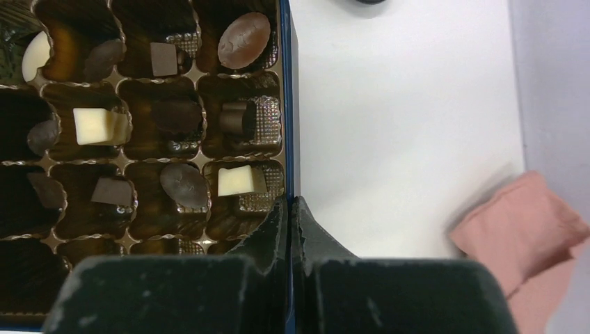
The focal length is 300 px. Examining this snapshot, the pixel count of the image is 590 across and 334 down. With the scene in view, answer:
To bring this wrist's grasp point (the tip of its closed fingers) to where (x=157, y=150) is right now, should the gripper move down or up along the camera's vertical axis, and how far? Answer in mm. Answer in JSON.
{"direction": "up", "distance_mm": 27}

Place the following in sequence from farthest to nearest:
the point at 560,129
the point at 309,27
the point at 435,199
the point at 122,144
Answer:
the point at 560,129
the point at 435,199
the point at 309,27
the point at 122,144

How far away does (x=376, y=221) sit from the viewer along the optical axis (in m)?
0.331

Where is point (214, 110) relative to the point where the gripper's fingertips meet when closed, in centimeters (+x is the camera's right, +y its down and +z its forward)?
(-4.3, -4.9, 1.9)

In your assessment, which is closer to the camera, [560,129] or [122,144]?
[122,144]

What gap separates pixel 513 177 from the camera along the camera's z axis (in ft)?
1.365

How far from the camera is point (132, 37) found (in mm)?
160

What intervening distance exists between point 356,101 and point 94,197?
24.4 cm

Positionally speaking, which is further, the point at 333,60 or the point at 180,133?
the point at 333,60

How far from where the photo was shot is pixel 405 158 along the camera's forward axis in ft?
1.118

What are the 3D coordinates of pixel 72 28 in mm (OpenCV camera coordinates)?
(-123, -78, 166)

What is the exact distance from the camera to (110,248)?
0.170 metres

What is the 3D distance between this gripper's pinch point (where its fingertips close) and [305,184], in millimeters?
145

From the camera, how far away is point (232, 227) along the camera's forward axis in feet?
0.570

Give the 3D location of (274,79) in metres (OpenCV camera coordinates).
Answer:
(-0.010, -0.046, 0.157)

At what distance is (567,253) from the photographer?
1.150 ft

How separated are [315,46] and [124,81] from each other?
0.616 feet

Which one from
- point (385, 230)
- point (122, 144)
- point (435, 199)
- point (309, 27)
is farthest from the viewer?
point (435, 199)

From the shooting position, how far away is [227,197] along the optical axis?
6.93 inches

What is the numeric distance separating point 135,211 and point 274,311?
13.7 cm

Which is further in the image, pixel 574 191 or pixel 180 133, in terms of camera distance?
pixel 574 191

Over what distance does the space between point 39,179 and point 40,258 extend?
47 mm

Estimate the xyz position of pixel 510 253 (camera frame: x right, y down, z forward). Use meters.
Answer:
(0.253, 0.100, 0.347)

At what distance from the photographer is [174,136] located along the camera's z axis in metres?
0.178

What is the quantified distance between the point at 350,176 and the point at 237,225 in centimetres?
16.7

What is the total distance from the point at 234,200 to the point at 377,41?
0.787 ft

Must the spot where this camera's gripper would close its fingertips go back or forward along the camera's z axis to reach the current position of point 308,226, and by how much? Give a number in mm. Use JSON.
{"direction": "back", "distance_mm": 48}
